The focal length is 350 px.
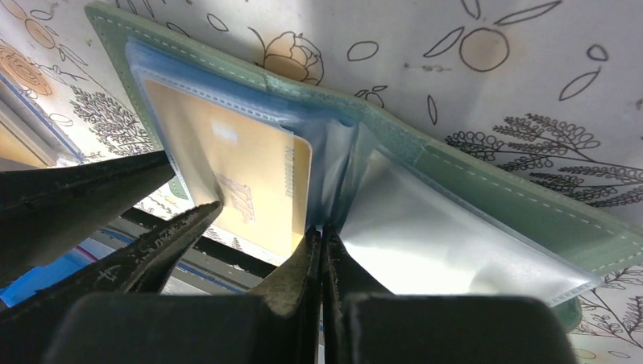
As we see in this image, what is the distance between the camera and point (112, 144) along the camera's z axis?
0.180 m

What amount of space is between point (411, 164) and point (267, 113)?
41mm

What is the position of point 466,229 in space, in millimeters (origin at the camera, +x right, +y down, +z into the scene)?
(43, 14, 102)

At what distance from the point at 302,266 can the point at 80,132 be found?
158 millimetres

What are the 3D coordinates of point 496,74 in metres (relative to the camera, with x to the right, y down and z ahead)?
(0.036, -0.022, 0.071)

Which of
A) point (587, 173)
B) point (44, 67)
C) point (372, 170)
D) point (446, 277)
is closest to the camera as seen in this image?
point (587, 173)

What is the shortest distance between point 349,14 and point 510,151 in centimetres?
5.0

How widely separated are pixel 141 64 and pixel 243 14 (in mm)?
40

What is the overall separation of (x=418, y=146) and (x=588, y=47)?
0.040 meters

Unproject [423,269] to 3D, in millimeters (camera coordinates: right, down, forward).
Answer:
(37, 32, 127)

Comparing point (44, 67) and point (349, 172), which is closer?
point (349, 172)

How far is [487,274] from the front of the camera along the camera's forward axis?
113 mm

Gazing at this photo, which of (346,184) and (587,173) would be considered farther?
(346,184)

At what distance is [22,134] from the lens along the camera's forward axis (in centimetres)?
19.1

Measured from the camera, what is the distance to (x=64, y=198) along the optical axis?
0.342ft

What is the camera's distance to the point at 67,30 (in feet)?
0.394

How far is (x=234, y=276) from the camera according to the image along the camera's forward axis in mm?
281

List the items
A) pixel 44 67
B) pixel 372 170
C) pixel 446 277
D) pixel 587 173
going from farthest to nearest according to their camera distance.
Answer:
pixel 44 67 → pixel 446 277 → pixel 372 170 → pixel 587 173

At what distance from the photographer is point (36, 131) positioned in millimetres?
196

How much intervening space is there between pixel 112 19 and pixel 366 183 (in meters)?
0.089

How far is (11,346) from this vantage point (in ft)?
0.245

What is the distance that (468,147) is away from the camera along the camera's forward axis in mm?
88
